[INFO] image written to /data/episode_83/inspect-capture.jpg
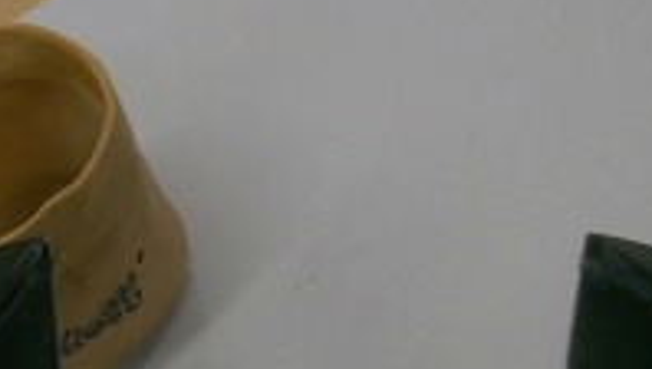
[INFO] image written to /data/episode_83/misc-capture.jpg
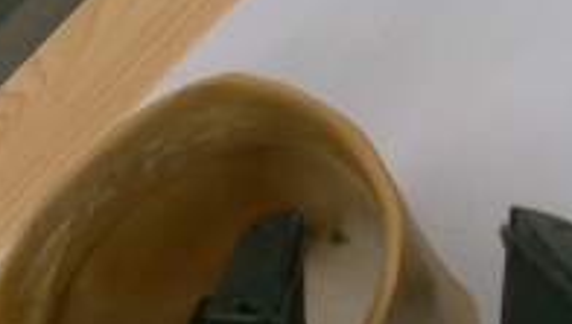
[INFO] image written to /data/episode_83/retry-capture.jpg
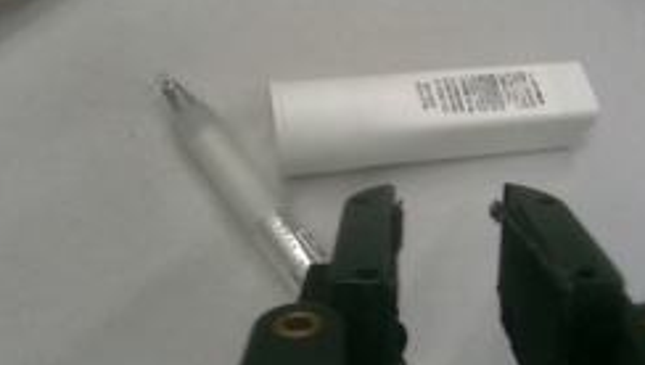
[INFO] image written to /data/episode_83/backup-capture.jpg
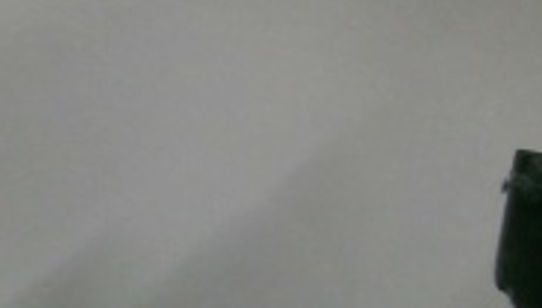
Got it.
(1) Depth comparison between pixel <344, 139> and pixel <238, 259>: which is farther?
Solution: pixel <344, 139>
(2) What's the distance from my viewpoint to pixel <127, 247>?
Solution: 13.0 centimeters
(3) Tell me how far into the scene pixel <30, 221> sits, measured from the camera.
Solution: 12.8 centimeters
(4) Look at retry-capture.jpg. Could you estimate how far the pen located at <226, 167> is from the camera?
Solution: 15.6 centimeters
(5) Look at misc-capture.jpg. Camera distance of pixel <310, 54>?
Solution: 21.3 centimeters
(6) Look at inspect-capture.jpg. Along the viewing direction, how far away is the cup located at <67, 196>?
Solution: 15.2 centimeters
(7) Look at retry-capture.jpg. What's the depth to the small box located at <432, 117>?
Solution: 14.3 centimeters
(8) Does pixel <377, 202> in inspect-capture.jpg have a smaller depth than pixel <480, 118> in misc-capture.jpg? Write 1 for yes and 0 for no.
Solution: 0
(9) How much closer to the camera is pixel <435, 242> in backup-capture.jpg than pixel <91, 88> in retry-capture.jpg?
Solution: 2.3 centimeters
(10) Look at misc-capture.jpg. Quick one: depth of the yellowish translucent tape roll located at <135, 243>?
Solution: 12.3 centimeters
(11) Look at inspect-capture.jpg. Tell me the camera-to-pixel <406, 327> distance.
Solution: 21.2 centimeters
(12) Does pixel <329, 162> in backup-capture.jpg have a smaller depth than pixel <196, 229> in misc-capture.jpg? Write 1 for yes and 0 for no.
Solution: 0
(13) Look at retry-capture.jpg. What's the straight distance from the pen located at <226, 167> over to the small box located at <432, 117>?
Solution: 5.6 centimeters
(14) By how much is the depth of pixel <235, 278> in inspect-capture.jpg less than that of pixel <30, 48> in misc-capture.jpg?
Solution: 112.0 centimeters
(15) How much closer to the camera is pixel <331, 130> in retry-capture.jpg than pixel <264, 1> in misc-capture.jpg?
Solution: 9.2 centimeters
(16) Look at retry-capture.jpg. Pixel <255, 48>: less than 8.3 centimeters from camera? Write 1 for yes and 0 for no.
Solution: 0
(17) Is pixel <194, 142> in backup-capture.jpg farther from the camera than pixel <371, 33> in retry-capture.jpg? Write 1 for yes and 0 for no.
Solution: 0
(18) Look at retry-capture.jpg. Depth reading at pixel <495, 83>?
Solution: 15.0 centimeters
